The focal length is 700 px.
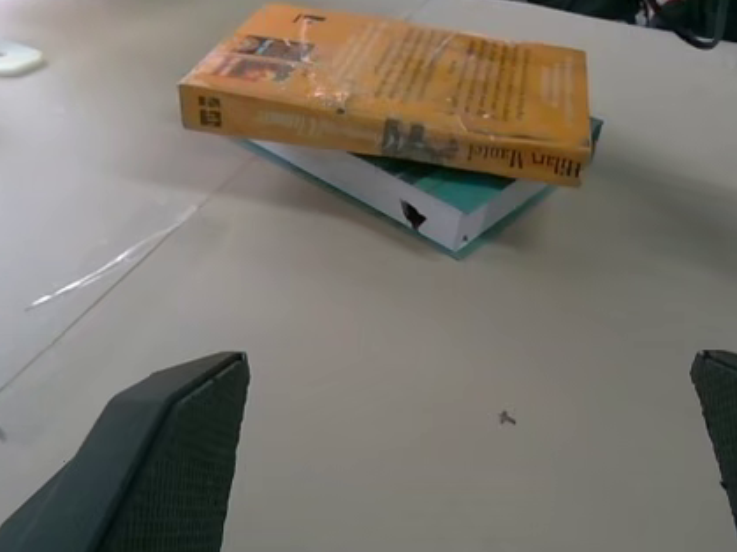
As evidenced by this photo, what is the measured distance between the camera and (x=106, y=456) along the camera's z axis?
0.228 ft

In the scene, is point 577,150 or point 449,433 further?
point 577,150

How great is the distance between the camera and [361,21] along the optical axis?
49.5 centimetres

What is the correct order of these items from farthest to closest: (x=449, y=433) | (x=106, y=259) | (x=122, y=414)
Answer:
(x=106, y=259)
(x=449, y=433)
(x=122, y=414)

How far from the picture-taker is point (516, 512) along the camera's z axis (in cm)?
25.6

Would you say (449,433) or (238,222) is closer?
(449,433)

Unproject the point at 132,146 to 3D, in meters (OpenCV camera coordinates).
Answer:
(-0.150, -0.082, 0.457)

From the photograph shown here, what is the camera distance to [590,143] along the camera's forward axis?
0.38 metres

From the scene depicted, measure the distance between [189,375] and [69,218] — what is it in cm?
33.6

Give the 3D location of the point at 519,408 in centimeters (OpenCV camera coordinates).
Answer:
(6.6, 5.8, 29.8)

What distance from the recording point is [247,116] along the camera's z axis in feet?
1.33

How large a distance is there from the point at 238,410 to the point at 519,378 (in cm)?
23.6

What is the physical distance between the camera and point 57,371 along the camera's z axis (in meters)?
0.30

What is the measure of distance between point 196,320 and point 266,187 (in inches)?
4.91

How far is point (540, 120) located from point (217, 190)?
193 millimetres

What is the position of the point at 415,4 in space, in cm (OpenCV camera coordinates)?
(4.9, -27.5, 72.3)

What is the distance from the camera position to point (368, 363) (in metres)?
0.32

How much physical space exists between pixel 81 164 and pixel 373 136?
0.603ft

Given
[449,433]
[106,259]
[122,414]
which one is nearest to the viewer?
[122,414]

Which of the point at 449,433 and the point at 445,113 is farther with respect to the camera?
the point at 445,113

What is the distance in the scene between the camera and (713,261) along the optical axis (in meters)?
0.40

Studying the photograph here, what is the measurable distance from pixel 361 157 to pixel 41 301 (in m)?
0.19

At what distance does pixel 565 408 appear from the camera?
0.982 ft
